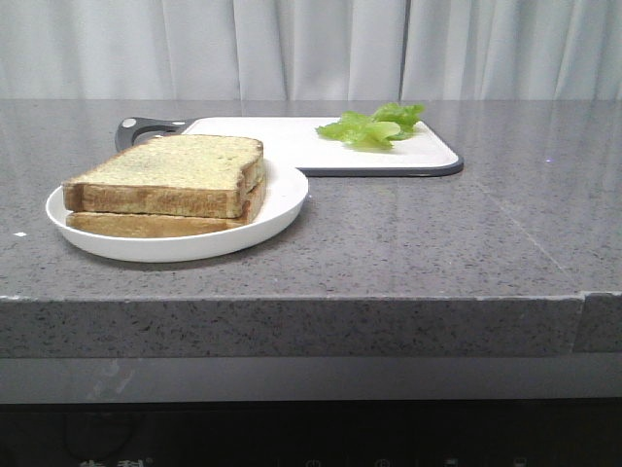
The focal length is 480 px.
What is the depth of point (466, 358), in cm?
30.0
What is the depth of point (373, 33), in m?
0.798
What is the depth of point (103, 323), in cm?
26.3
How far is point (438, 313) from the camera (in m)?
0.262
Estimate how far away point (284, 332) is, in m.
0.266
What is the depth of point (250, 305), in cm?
26.0
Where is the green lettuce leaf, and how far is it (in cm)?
(392, 122), 55.1 cm
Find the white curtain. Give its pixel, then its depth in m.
(51, 51), 0.818 m
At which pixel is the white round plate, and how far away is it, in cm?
(286, 191), 39.8 cm
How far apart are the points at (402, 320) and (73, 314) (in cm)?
18.0
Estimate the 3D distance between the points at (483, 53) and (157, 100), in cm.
58.1
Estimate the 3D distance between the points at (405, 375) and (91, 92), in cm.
79.1
